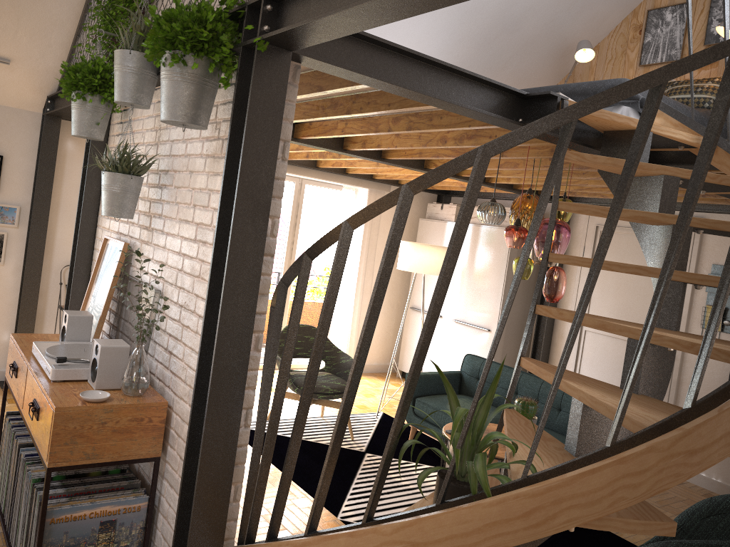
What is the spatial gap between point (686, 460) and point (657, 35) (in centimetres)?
547

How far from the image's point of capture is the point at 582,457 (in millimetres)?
1730

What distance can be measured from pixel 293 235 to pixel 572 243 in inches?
122

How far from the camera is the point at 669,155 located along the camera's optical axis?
11.6 feet

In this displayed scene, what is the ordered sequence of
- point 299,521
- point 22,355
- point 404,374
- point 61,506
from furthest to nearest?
point 404,374
point 299,521
point 22,355
point 61,506

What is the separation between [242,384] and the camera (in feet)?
7.19

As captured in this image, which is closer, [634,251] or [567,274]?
[634,251]

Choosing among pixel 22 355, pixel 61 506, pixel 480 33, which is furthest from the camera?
pixel 480 33

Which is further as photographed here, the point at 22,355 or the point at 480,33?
the point at 480,33

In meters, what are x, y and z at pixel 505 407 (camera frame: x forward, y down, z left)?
(1.98, 0.50, -0.44)

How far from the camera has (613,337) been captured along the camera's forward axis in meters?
6.20

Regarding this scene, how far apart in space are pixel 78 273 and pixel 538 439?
10.4ft

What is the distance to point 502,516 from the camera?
67.0 inches

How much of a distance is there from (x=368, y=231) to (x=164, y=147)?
4.67 metres

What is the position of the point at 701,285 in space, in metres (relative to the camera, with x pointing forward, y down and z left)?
(2.37, 0.14, -1.26)

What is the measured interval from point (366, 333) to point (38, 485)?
1.63 m

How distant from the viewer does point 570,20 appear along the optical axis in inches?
245

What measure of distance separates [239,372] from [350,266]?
5.29 metres

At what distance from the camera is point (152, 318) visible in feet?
9.32

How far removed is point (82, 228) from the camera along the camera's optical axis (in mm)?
3906

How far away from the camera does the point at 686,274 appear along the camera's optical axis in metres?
2.38

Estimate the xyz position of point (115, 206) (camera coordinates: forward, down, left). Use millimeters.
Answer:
(2879, -185, 1139)

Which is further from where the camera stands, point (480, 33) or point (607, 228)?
point (480, 33)
